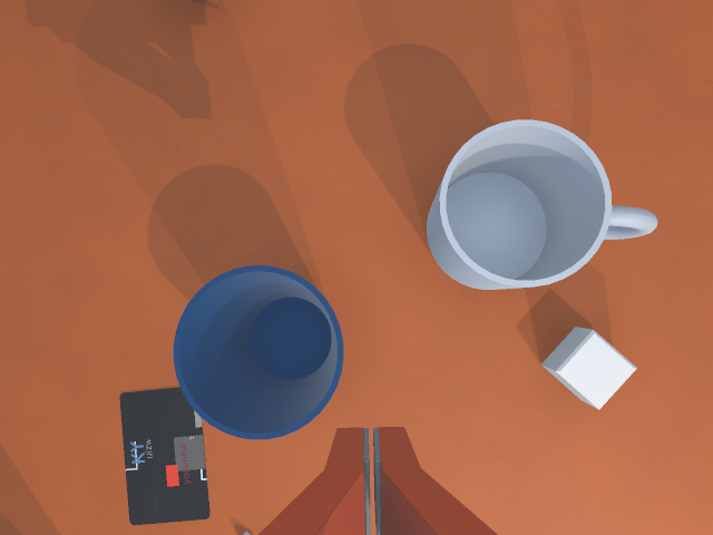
1. If I'm looking through this camera, how far away is the card near (164, 457) (mm)?
341 mm
2. Not the pixel distance, the real one: how far is the block near (588, 367) from the card near (164, 457) (mm)?
271 mm
3. Along the viewing direction, how far away is the mug near (525, 208) (mm)?
331 mm
4. Depth-wise, the spot at (56, 518) or the block near (588, 367): which comes first?
The block near (588, 367)
5. In this image, is the cup near (259, 352) over 100 mm away from the camera?
Yes
6. depth of the spot at (308, 49)
Use mm.
351 mm
